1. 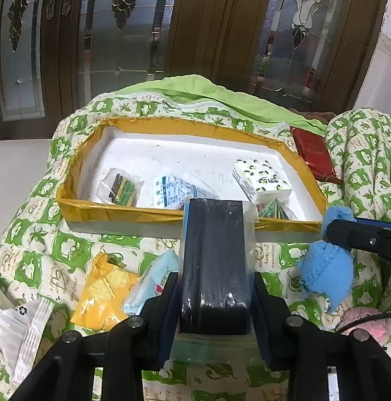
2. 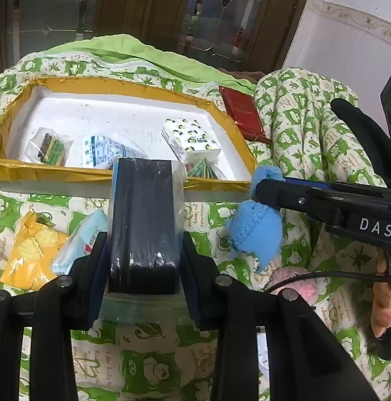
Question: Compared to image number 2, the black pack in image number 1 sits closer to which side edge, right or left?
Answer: right

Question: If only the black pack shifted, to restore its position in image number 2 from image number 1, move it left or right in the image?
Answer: left

